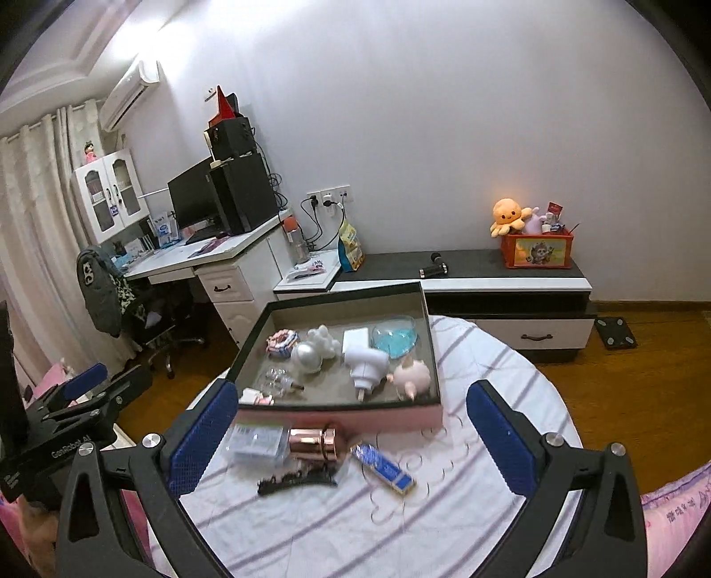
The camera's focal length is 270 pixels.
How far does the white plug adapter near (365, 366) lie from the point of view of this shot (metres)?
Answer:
Approximately 0.329m.
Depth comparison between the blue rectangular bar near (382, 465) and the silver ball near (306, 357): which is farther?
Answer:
It's the silver ball.
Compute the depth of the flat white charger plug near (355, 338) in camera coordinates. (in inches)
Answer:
I'd say 16.1in.
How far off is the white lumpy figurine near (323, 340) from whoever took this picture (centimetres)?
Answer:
Approximately 38.8cm.
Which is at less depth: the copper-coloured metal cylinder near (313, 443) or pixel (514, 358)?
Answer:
The copper-coloured metal cylinder near (313, 443) is the nearer one.
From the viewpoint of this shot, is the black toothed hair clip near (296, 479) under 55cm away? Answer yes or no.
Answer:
Yes
